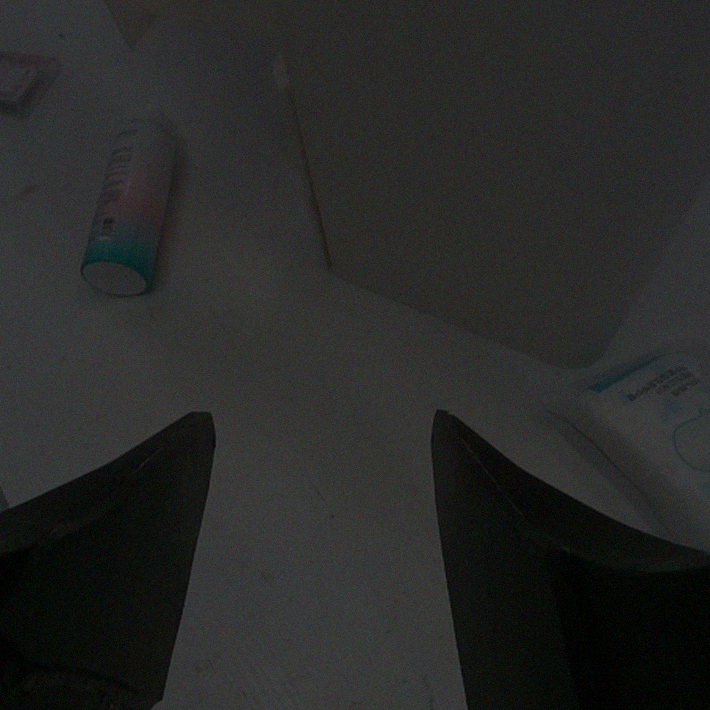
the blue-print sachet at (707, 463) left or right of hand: Right
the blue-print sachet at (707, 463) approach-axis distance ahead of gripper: 67 mm
